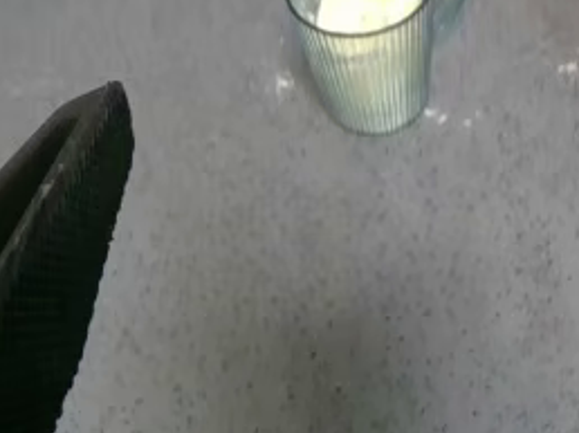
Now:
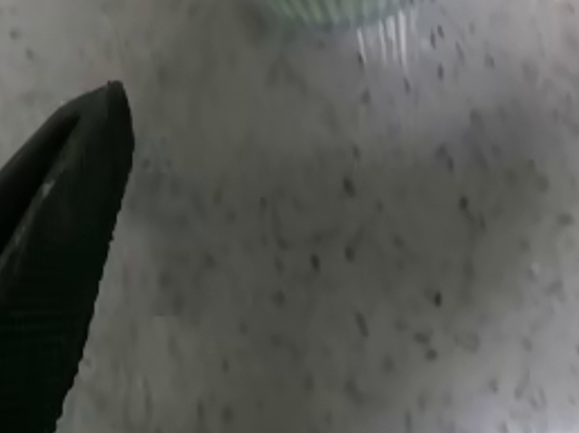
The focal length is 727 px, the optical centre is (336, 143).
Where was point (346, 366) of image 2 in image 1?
[375, 265]
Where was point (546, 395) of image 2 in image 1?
[462, 276]
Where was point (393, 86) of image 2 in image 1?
[401, 159]
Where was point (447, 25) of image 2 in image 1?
[424, 137]
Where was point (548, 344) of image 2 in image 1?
[463, 256]
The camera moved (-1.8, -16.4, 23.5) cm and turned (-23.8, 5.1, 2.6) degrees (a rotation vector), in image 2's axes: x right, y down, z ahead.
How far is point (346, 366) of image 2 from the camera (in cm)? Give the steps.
In image 1: (375, 265)
Lens distortion: small
Corrected for the turn = (375, 265) rotated by (23.8, -5.1, -2.6) degrees = (308, -42)
Disparity in y = -42 - 366 = -408 px
Pixels from centre = -42 - 143 = -185 px
Depth = (focal length × move down - pixels from centre × move ahead) / disparity = (727 × (-16.4) - (-185) × 23.5) / (-408) = (-11922.8 - (-4347.5)) / (-408) = -7575.3 / (-408) = 18.6 cm
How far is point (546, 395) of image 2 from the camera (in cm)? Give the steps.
In image 1: (462, 276)
Lens distortion: small
Corrected for the turn = (462, 276) rotated by (23.8, -5.1, -2.6) degrees = (395, -35)
Disparity in y = -35 - 395 = -430 px
Pixels from centre = -35 - 143 = -178 px
Depth = (focal length × move down - pixels from centre × move ahead) / disparity = (727 × (-16.4) - (-178) × 23.5) / (-430) = (-11922.8 - (-4183)) / (-430) = -7739.8 / (-430) = 18.0 cm
